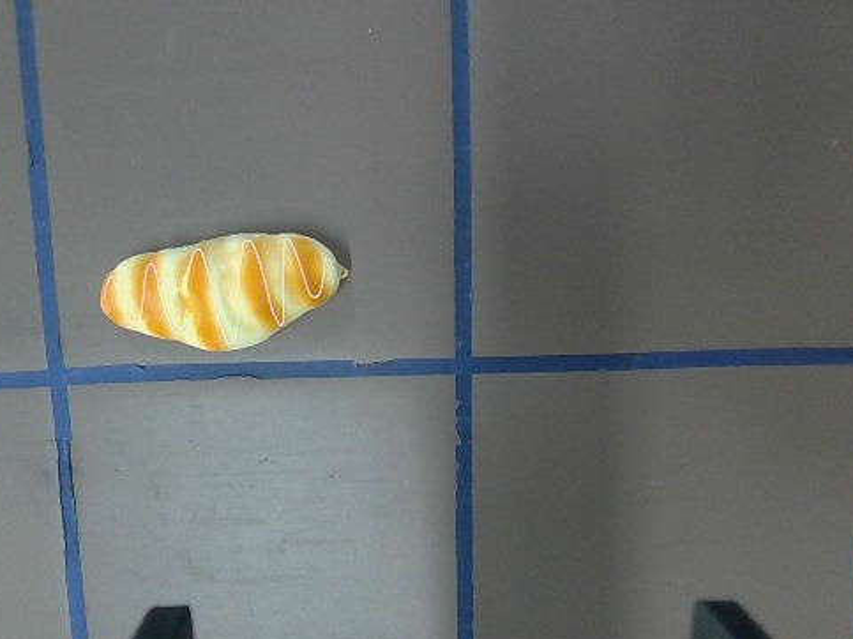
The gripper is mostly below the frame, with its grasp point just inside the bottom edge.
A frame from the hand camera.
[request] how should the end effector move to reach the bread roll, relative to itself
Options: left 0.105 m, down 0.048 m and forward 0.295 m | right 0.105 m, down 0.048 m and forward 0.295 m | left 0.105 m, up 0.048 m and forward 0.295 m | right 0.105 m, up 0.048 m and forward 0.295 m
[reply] left 0.105 m, up 0.048 m and forward 0.295 m
